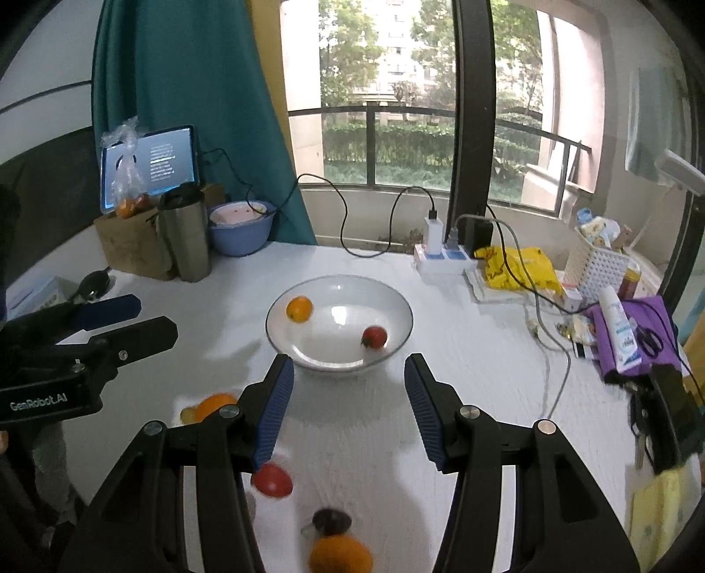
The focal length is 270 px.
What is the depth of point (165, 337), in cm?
11.5
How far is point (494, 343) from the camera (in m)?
0.296
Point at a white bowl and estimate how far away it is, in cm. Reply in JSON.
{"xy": [401, 309], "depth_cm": 33.0}
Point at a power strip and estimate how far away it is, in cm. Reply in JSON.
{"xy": [443, 260], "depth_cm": 42.7}
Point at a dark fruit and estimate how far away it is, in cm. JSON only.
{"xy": [332, 520], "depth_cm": 13.5}
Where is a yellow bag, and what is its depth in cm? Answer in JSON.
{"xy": [516, 266], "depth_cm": 34.1}
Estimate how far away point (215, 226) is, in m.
0.430
